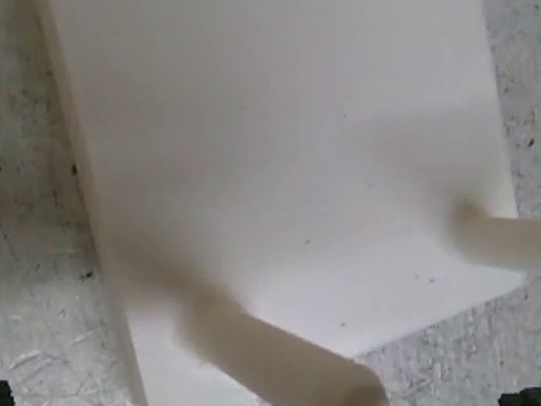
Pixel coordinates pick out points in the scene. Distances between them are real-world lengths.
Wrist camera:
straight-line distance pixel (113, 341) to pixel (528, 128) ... 14.8 centimeters.
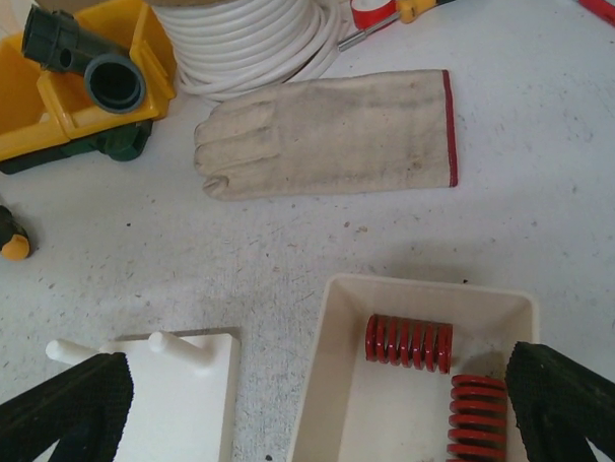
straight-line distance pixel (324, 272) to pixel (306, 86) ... 19.0 centimeters.
